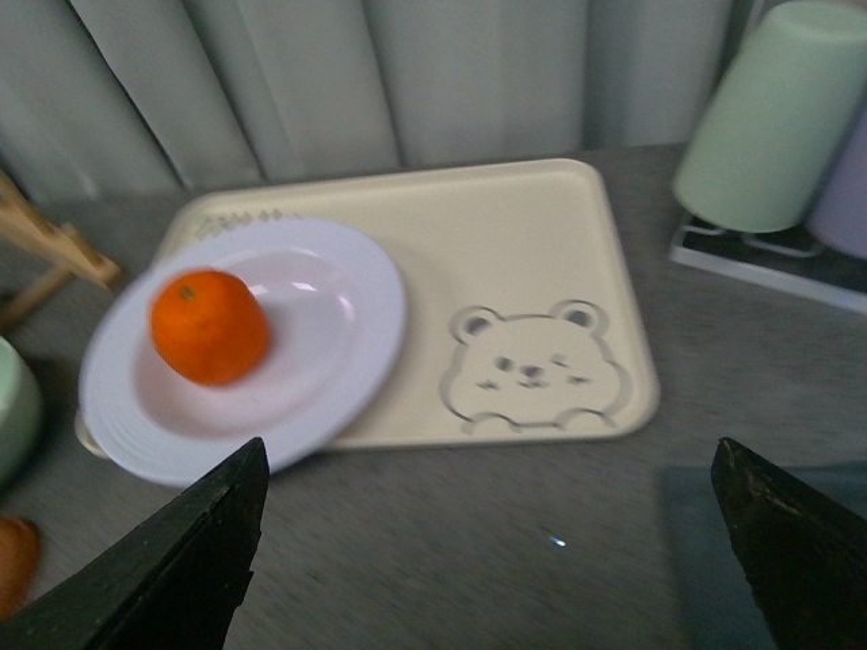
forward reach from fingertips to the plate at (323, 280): 31.5 cm
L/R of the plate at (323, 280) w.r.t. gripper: left
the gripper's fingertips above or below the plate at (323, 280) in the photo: below
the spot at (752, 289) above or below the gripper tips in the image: above
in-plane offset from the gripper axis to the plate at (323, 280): 9.7 cm to the left; 11.0 cm down
